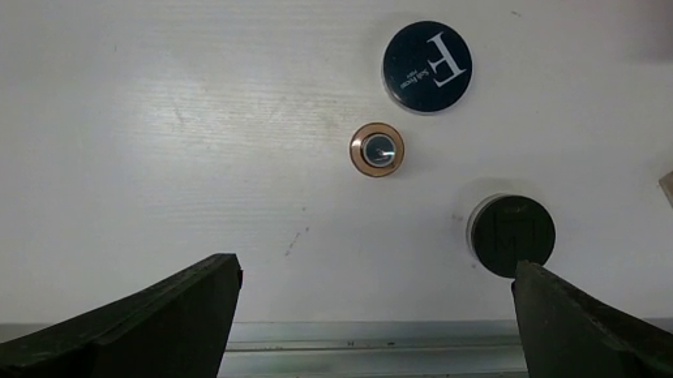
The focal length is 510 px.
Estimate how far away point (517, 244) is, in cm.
37.7
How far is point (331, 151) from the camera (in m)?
0.386
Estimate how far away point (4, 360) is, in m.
0.070
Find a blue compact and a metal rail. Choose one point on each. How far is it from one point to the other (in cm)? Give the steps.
Blue compact: at (427, 65), depth ≈ 35.9 cm
Metal rail: at (368, 351), depth ≈ 41.2 cm
Gap in the image plane ≈ 21.9 cm
Depth gap = 41.2 − 35.9 = 5.3 cm
Distance = √(gap in the image plane² + depth gap²) = √(21.9² + 5.3²) = 22.5 cm
